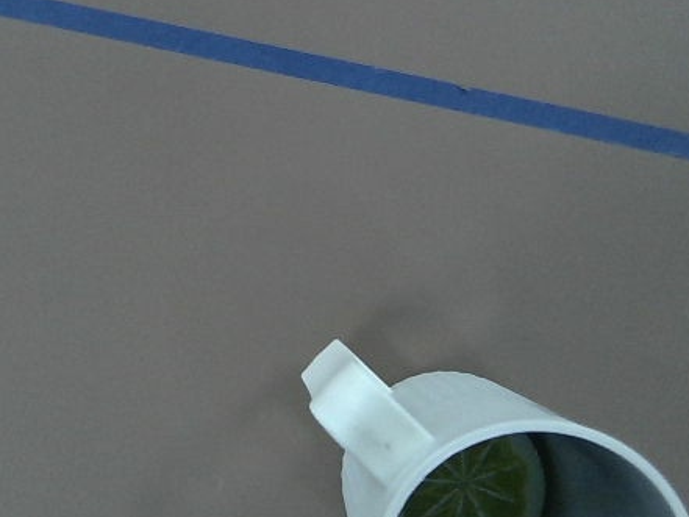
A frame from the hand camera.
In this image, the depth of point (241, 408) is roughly 26.9 cm.
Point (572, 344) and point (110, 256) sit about 17.7 cm from each other.
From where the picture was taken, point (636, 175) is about 28.5 cm away.
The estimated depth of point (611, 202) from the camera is 28.4 cm.
